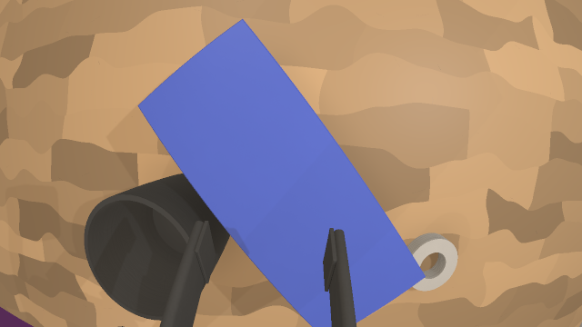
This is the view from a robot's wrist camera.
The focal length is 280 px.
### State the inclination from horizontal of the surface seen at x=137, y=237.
Approximately 88 degrees.

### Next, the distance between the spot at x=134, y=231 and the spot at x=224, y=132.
Approximately 15.7 centimetres.

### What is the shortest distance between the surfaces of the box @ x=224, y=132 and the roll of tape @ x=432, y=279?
Approximately 3.5 centimetres.

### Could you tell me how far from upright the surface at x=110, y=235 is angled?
Approximately 1 degree.

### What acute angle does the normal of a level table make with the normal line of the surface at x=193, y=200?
Approximately 89 degrees.

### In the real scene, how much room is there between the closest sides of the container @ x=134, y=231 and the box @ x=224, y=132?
Approximately 1.9 centimetres.

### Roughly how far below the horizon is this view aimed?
Approximately 83 degrees.

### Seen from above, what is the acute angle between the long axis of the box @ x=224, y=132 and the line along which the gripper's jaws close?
Approximately 51 degrees.

